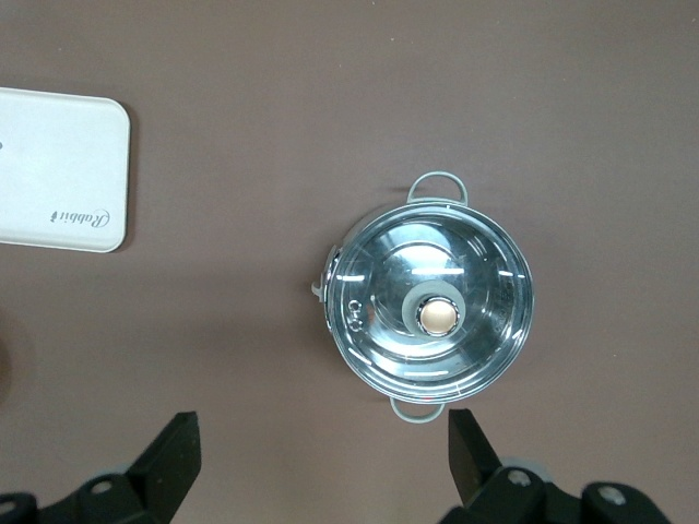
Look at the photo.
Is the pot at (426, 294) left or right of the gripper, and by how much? right 9.3 centimetres
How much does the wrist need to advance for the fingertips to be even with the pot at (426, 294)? 29.1 centimetres
